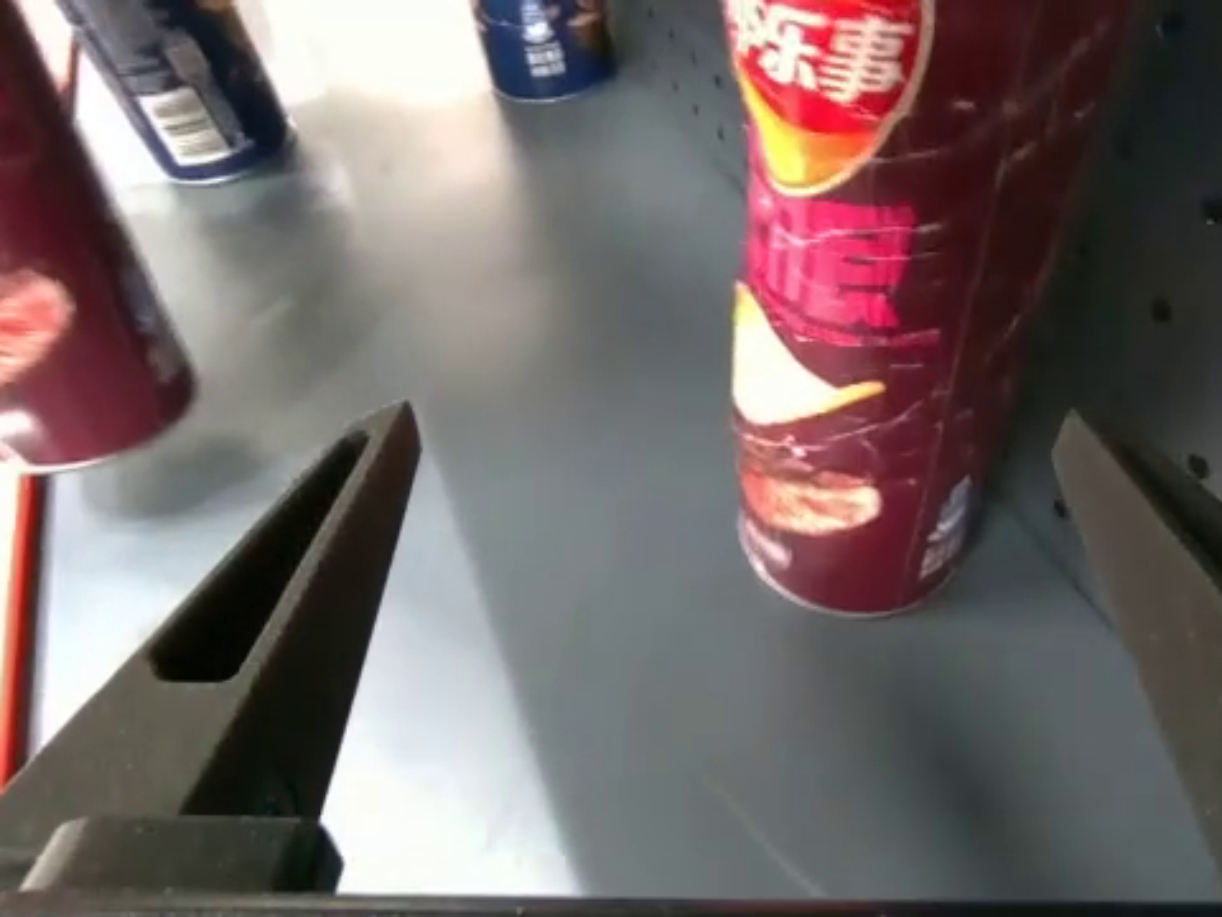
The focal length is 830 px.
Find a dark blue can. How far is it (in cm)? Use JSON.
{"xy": [548, 49], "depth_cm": 41.1}
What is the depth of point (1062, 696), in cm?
22.3
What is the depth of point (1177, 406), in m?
0.179
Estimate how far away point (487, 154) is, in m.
0.402
